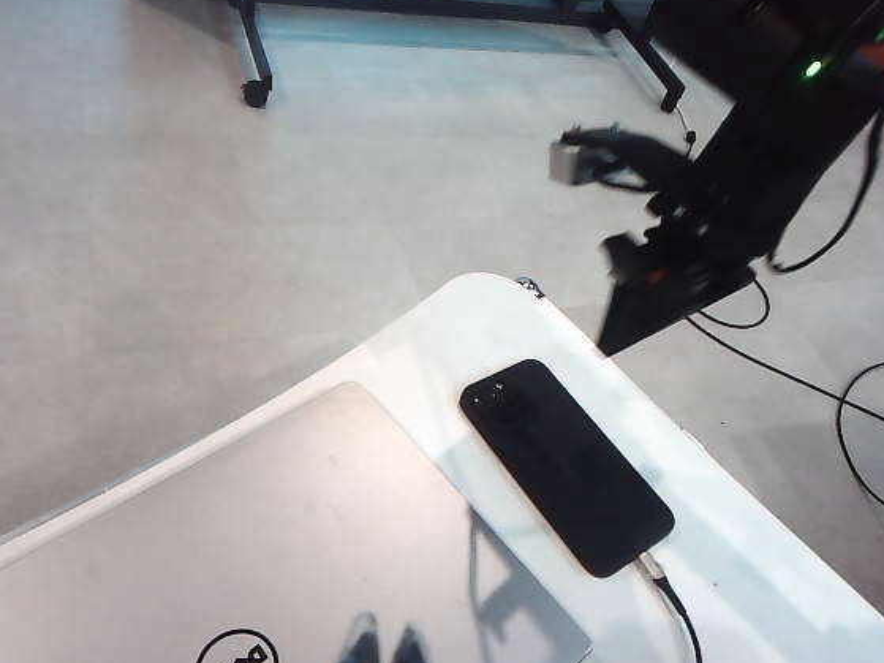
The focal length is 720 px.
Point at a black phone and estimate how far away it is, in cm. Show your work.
Location: (570, 464)
Opposite edges: (496, 373), (640, 556)
Apparent span = √((640 − 496)² + (556 − 373)²) = 233 px
True span ≈ 16.1 cm
Distance = focal length × true span ÷ apparent span = 720 × 16.1 ÷ 233 = 49.8 cm
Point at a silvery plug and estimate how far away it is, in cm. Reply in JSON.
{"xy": [658, 565], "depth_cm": 47.2}
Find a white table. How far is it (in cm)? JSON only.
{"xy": [823, 621], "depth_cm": 48.1}
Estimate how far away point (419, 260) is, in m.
1.591
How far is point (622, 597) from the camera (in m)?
0.457
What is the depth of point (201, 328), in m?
1.339
